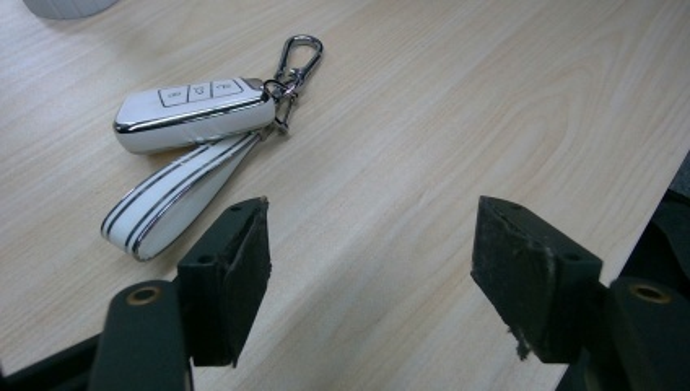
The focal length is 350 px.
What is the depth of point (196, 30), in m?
0.209
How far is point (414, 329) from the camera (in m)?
0.131
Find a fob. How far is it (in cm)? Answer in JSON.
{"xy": [158, 124], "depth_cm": 14.6}
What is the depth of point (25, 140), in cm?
16.7
